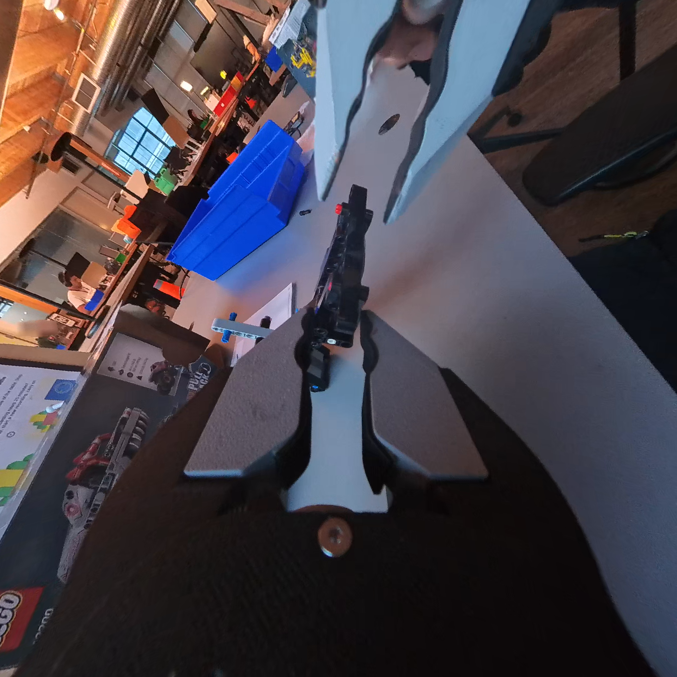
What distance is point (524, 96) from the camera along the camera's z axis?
1317mm

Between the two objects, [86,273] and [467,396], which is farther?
[86,273]

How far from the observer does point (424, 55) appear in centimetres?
16.7

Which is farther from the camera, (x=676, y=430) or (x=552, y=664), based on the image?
(x=676, y=430)

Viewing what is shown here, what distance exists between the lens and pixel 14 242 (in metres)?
4.923

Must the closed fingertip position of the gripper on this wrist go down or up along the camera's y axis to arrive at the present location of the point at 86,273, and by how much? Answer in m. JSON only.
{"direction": "up", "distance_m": 0.896}

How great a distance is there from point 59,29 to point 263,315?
27.193 ft

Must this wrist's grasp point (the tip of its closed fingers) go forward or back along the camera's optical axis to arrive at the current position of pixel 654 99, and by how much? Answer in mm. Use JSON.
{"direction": "forward", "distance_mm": 98}

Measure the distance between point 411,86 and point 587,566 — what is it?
56.3cm

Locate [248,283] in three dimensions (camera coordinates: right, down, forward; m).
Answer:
(-0.162, -0.099, 0.510)

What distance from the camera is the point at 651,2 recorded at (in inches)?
42.81

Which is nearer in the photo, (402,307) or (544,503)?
(544,503)

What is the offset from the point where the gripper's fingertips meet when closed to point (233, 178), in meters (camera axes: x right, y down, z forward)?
(-0.238, -0.350, 0.495)

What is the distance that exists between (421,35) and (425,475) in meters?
0.215

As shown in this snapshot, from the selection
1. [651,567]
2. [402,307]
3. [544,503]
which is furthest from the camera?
[402,307]

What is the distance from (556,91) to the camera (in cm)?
120.8

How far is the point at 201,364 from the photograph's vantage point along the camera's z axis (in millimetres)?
367

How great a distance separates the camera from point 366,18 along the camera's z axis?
0.347 ft

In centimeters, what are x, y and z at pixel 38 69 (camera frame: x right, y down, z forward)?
(-497.1, -446.8, 471.4)

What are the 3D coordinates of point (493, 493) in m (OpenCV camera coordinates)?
(0.033, 0.033, 0.060)

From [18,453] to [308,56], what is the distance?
2.869ft

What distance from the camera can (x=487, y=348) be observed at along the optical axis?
0.581 feet

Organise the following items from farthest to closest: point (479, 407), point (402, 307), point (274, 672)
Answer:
point (402, 307)
point (479, 407)
point (274, 672)

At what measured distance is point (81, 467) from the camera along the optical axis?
241mm

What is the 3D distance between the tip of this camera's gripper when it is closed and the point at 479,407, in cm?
9.0

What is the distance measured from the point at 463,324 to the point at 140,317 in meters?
0.429

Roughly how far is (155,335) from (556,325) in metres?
0.411
